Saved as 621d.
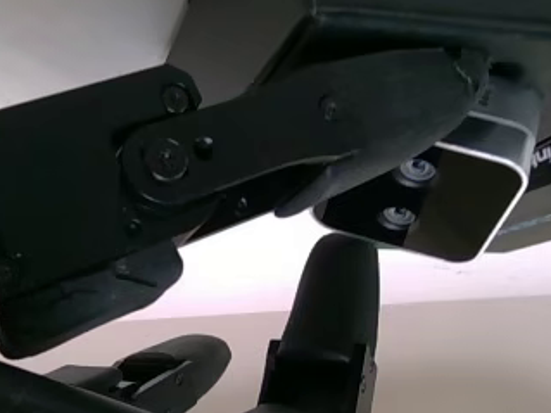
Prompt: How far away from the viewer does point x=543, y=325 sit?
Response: 88.5 centimeters

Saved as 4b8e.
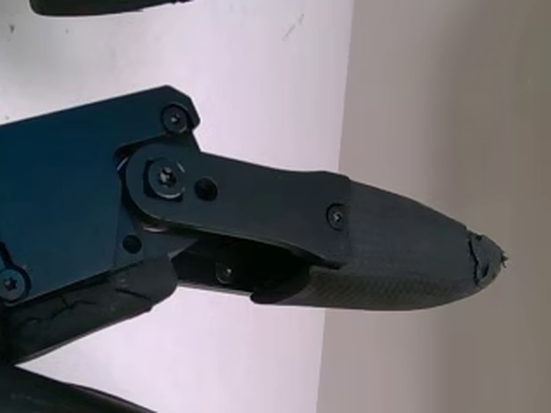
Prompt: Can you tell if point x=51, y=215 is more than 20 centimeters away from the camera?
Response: no

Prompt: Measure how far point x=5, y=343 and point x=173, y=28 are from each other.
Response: 30.4 centimeters

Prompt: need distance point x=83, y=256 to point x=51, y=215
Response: 0.6 centimeters

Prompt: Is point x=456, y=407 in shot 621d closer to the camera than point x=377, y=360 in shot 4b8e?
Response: no

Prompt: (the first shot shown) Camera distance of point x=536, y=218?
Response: 26.4 centimeters

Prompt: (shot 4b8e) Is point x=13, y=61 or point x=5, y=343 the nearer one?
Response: point x=5, y=343

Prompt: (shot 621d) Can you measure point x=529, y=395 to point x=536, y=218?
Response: 68.7 centimeters

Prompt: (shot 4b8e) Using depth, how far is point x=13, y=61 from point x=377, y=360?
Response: 51.4 centimeters

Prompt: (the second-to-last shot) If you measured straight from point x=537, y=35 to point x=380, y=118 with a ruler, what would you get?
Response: 3.8 centimeters

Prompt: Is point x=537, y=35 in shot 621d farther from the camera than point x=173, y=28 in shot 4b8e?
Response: no

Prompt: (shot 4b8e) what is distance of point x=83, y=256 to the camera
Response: 8.0 centimeters

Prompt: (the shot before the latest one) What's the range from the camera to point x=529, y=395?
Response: 86.9 centimeters

